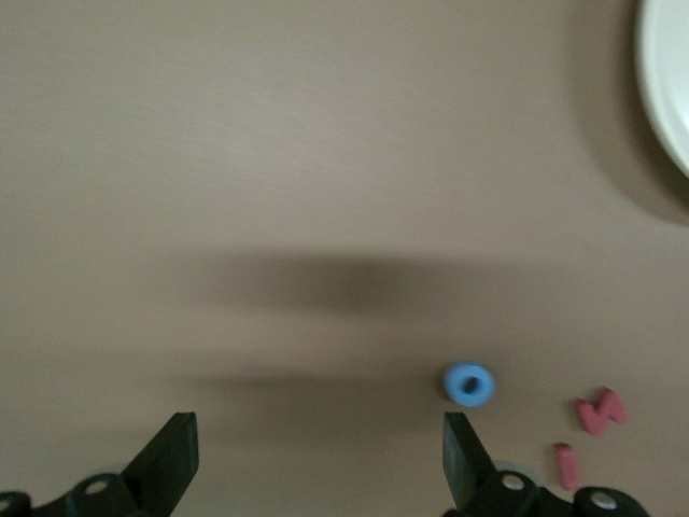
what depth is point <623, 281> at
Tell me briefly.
Looks like 23.9cm.

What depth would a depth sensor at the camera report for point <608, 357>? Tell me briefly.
Depth: 24.5cm.

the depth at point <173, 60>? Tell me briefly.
Its depth is about 20.9cm.

